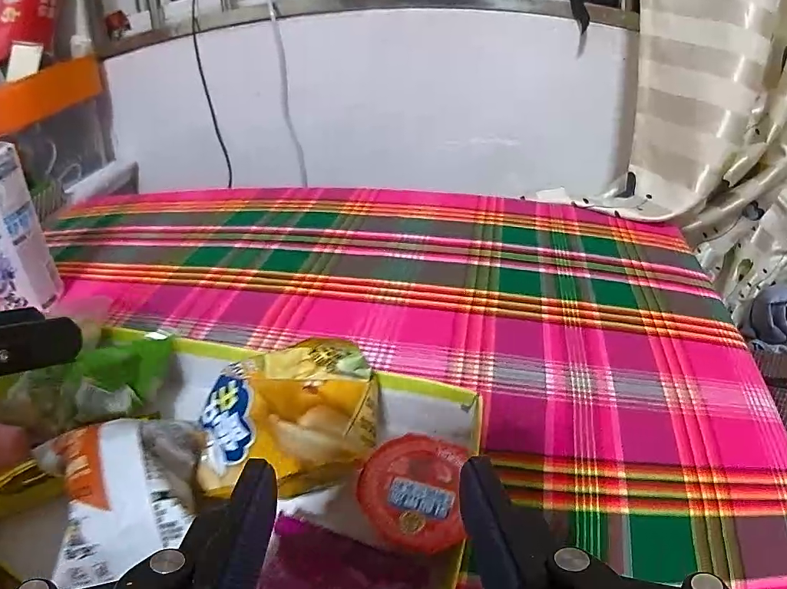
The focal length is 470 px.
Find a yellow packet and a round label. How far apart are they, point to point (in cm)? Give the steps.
Yellow packet: pixel (299, 408), depth ≈ 16.6 cm
Round label: pixel (410, 477), depth ≈ 16.4 cm
Difference in the image plane ≈ 4.7 cm
Depth difference = 16.6 - 16.4 = 0.2 cm
Total distance = √(difference in the image plane² + depth difference²) = √(4.7² + 0.2²) = 4.7 cm
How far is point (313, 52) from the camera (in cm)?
56.8
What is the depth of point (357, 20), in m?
0.525
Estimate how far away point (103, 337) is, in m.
0.261
